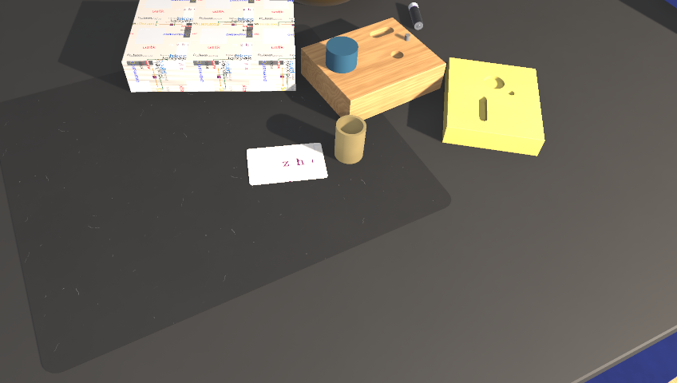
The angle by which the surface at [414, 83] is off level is 90 deg.
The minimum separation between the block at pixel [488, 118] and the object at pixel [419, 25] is 98 mm.
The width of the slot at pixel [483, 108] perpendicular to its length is 10 mm.
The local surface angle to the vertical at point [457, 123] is 89 deg.
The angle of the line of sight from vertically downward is 39 deg.
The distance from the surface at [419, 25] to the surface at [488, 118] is 218 mm.
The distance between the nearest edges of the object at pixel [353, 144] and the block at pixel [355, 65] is 28 mm.
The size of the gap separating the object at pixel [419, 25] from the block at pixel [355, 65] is 49 mm.
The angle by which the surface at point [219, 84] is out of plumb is 0 deg.
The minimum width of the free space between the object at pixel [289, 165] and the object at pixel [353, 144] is 13 mm.
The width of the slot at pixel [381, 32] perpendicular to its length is 15 mm.
